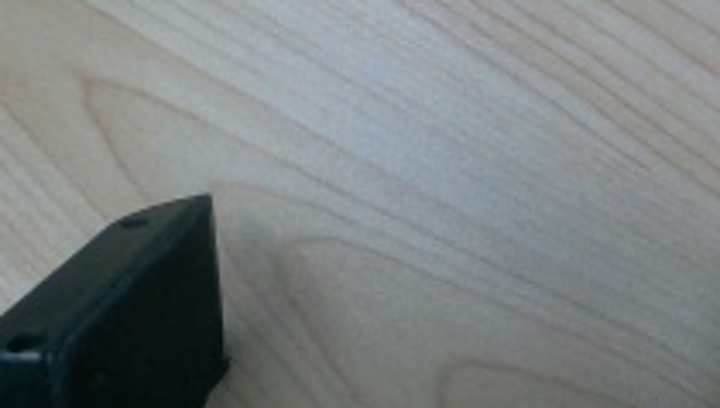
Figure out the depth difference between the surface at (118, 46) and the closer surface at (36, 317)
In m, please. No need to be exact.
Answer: Approximately 0.06 m
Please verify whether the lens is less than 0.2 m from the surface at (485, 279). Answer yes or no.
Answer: Yes
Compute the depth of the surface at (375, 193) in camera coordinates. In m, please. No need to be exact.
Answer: Approximately 0.11 m
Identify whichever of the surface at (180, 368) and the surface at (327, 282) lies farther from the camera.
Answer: The surface at (327, 282)
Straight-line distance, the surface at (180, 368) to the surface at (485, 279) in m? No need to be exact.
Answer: Approximately 0.04 m
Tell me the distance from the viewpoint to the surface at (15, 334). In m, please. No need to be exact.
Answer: Approximately 0.07 m
